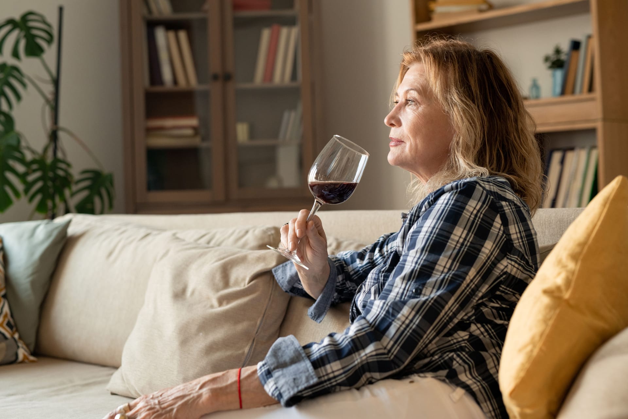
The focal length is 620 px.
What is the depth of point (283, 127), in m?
3.209
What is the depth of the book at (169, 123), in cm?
321.1
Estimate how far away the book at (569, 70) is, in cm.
265.0
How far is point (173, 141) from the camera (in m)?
3.213
